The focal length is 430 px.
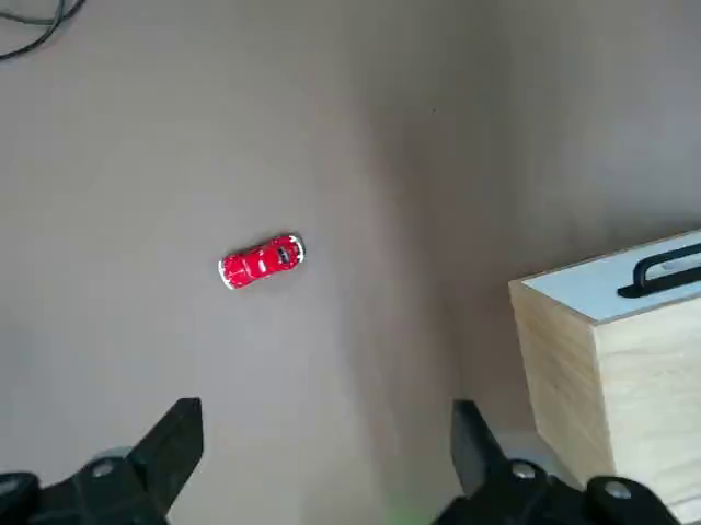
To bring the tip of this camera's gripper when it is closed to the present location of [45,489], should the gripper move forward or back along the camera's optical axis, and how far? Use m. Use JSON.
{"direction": "back", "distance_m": 0.057}

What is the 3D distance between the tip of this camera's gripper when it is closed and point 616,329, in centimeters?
38.0

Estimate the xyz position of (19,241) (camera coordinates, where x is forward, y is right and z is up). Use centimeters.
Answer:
(58.1, -46.0, 3.8)

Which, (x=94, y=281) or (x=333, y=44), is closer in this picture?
(x=333, y=44)

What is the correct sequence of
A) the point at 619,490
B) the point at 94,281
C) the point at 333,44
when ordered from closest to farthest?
the point at 619,490, the point at 333,44, the point at 94,281

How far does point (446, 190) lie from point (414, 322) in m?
0.20

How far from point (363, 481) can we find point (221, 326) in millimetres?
334

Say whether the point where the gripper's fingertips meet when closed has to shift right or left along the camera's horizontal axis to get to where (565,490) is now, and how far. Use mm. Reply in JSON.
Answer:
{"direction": "right", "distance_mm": 58}

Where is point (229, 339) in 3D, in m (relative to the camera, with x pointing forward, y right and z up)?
(0.621, -0.180, -0.104)

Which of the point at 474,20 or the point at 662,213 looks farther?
the point at 662,213

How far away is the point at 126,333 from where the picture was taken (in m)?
0.61

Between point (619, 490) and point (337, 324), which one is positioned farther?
point (337, 324)

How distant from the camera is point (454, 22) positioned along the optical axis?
557mm

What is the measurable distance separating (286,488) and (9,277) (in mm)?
510

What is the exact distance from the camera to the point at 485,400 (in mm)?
658

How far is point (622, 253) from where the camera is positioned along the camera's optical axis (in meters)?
0.61

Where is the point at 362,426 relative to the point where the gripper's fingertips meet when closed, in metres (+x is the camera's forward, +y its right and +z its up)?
(0.500, 0.023, -0.193)

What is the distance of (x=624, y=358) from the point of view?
42.7 centimetres

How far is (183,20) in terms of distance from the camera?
54.1cm

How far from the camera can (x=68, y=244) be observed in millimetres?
585

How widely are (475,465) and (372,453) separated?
1.988ft

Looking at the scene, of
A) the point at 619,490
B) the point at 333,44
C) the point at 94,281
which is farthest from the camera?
the point at 94,281

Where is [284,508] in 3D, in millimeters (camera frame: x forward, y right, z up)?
(675, -109, -384)

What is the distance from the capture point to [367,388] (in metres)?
0.65

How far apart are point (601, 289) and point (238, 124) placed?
50.4 cm

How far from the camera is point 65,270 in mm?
591

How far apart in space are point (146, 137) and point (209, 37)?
155 millimetres
